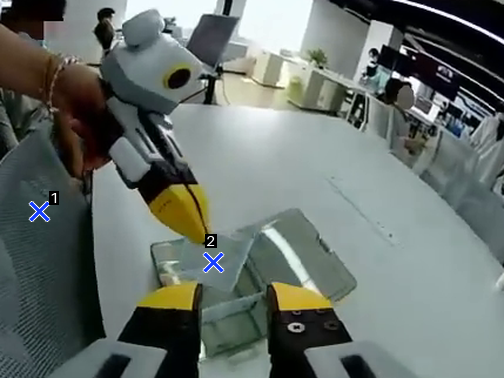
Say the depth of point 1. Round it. 23 cm
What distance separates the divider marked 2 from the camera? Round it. 19 cm
